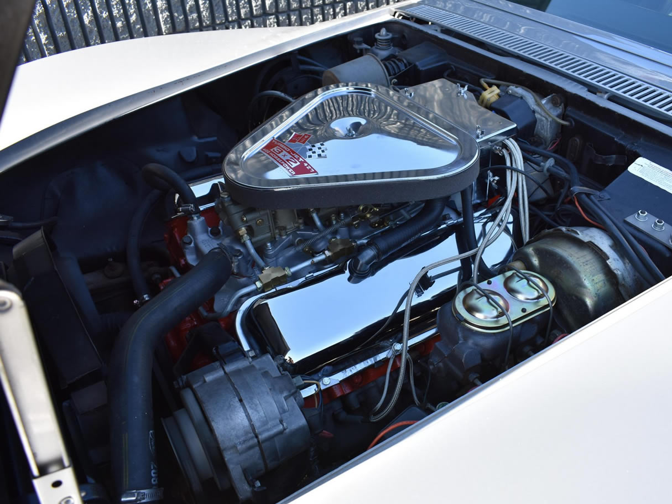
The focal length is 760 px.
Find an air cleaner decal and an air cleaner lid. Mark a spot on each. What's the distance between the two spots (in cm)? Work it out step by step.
Air cleaner decal: pixel (287, 158), depth ≈ 124.0 cm
Air cleaner lid: pixel (350, 152), depth ≈ 125.9 cm
Gap across the image ≈ 10.3 cm
Depth gap = 125.9 - 124.0 = 1.9 cm
Total distance = √(gap across the image² + depth gap²) = √(10.3² + 1.9²) = 10.5 cm
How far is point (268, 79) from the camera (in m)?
1.782
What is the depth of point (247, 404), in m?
1.049
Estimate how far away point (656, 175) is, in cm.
130.6
